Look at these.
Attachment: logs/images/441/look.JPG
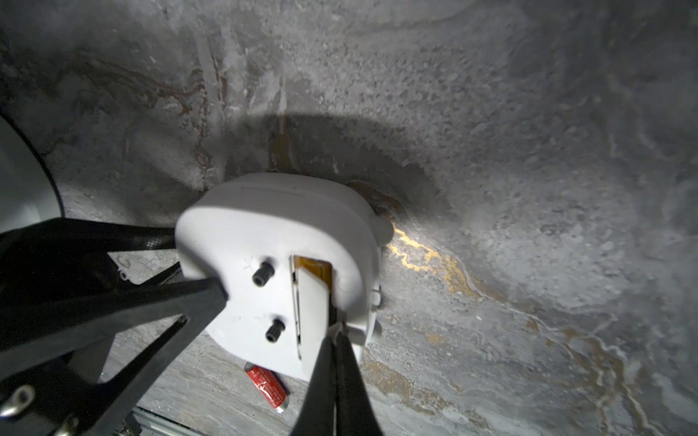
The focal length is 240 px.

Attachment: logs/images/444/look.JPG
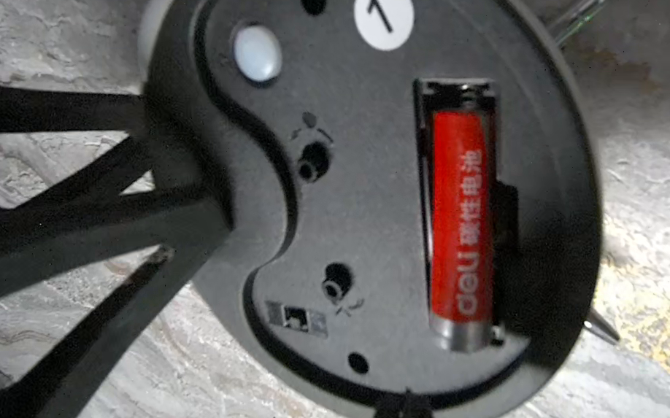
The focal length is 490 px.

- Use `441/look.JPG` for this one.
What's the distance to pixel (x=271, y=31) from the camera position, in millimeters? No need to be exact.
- Roughly 98 mm.
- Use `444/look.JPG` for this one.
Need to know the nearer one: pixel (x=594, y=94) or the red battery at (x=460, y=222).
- It looks like the red battery at (x=460, y=222) is nearer.
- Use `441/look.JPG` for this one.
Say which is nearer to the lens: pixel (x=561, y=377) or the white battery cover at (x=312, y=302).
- The white battery cover at (x=312, y=302), I think.
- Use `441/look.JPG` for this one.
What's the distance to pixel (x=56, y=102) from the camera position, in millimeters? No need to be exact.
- Estimated at 147 mm.
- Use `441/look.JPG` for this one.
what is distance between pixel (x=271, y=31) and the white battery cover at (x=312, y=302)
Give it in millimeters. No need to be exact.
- About 102 mm.
